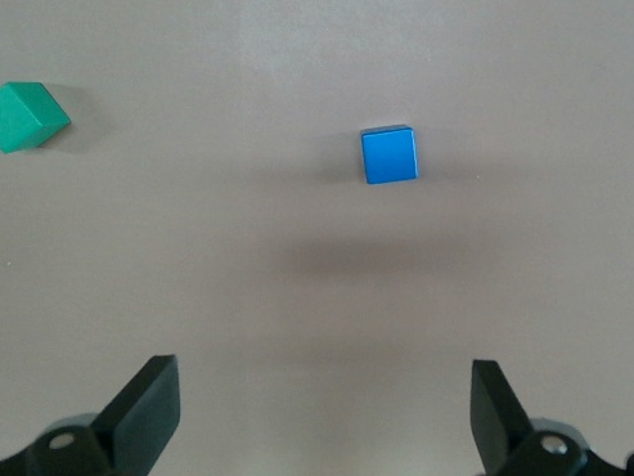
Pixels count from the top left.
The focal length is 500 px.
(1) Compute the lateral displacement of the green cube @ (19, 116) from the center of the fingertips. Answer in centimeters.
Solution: Left: 30.5 cm.
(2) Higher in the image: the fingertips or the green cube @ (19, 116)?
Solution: The green cube @ (19, 116).
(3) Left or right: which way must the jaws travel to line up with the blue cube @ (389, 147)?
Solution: Right.
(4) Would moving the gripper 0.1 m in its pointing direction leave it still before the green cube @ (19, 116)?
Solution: Yes.
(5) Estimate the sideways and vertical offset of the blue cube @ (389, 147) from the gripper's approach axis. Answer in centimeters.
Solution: Right: 4.0 cm, then up: 6.2 cm.
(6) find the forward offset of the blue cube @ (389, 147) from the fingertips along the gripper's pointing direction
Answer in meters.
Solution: 0.322 m.
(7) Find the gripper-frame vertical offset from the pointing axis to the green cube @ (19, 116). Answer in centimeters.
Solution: Up: 9.2 cm.
